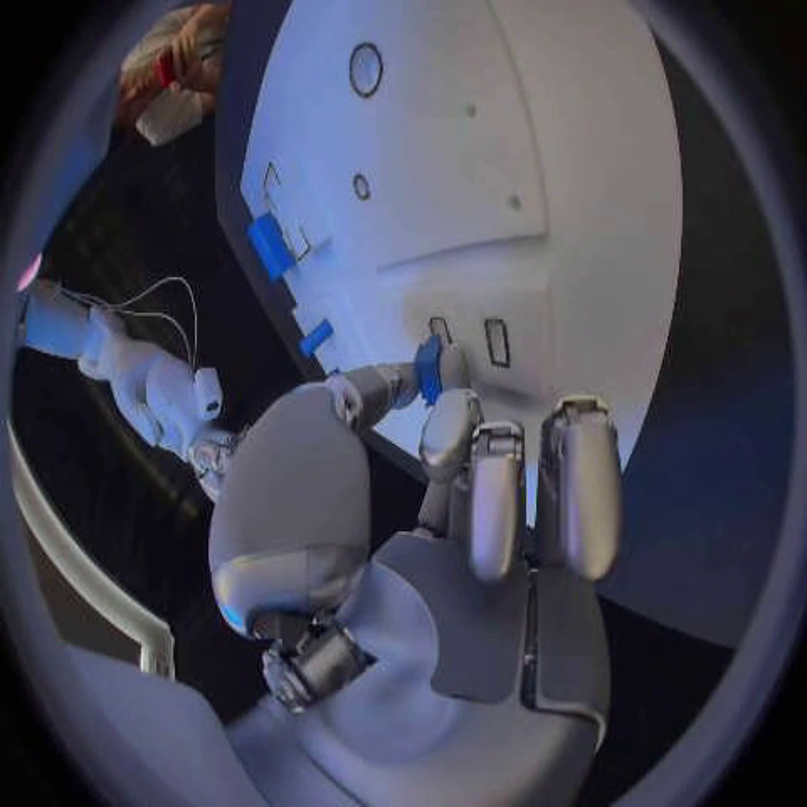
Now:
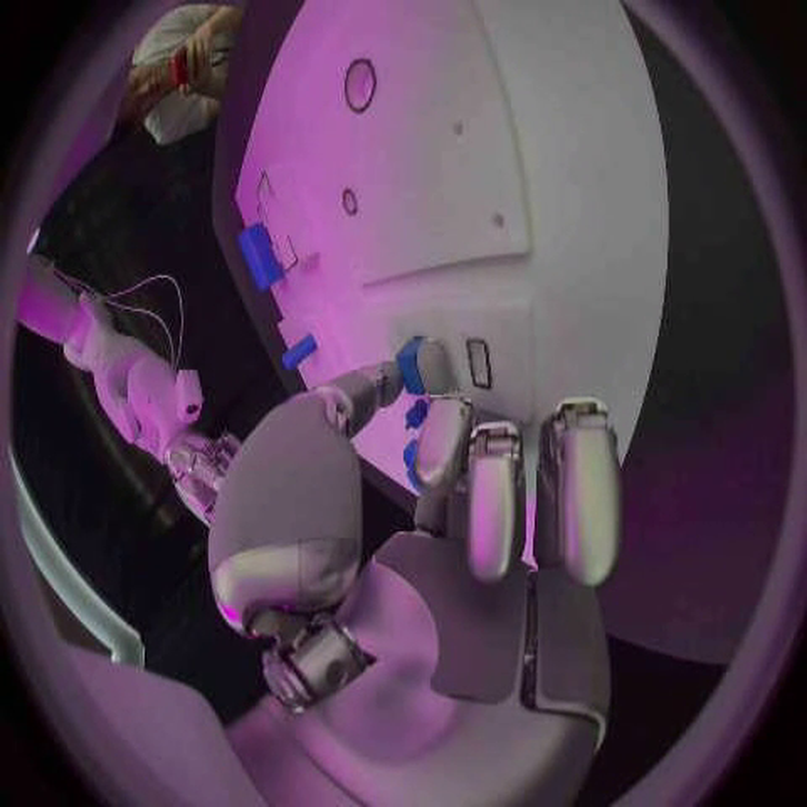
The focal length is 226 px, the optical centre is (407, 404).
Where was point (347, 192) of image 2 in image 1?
[358, 177]
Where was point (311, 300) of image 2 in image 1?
[325, 285]
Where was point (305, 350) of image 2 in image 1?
[321, 335]
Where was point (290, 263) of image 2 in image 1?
[302, 250]
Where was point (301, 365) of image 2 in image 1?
[318, 351]
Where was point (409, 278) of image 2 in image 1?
[425, 260]
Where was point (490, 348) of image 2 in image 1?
[508, 328]
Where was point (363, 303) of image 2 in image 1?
[379, 286]
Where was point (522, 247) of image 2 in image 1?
[538, 229]
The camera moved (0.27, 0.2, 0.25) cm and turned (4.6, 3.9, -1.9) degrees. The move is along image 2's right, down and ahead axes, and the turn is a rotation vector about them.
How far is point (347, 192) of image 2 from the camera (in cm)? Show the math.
Same point in image 1: (358, 177)
Lens distortion: too large to triangulate
Estimated depth: about 10.4 cm
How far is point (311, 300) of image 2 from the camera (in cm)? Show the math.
Same point in image 1: (325, 285)
Lens distortion: too large to triangulate
Estimated depth: about 20.5 cm
